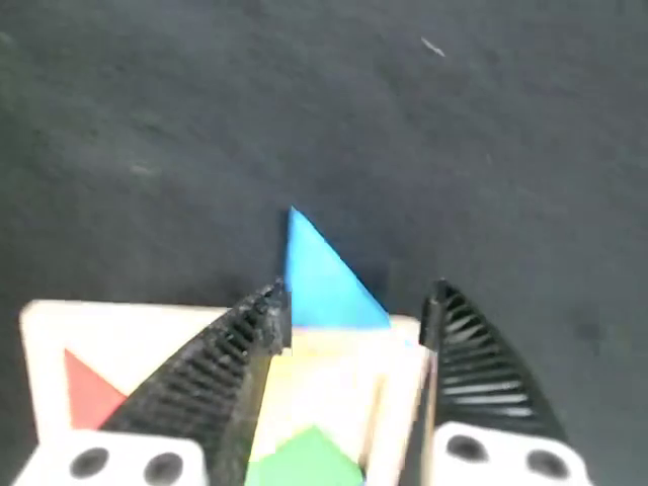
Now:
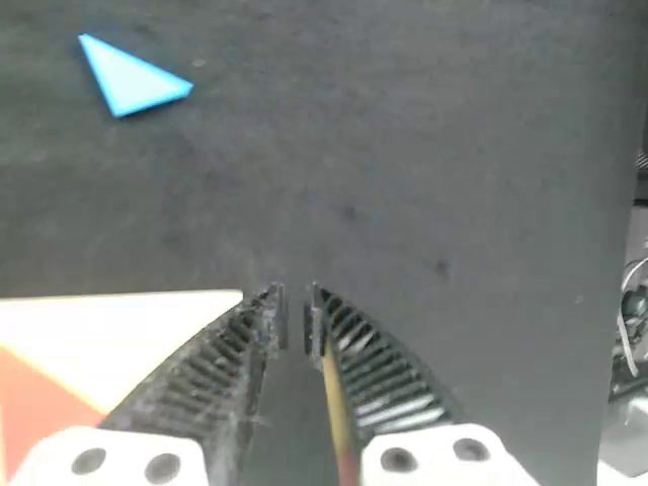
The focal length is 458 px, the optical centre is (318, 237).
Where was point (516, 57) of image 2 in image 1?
out of view
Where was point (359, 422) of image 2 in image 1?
moved
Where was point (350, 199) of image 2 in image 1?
[594, 319]
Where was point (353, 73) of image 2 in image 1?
out of view
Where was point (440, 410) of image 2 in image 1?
on the gripper
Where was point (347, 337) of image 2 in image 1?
on the gripper
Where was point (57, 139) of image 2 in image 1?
[197, 155]
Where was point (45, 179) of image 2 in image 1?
[167, 211]
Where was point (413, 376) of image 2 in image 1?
on the gripper
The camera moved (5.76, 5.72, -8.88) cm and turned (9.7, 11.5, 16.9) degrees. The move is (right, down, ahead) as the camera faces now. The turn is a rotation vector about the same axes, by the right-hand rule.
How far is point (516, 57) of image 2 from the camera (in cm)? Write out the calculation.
Match in image 1: out of view, so can't triangulate
Depth: about 30.8 cm
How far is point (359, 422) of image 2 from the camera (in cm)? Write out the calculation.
Match in image 1: it moved, so can't triangulate
Depth: about 8.3 cm
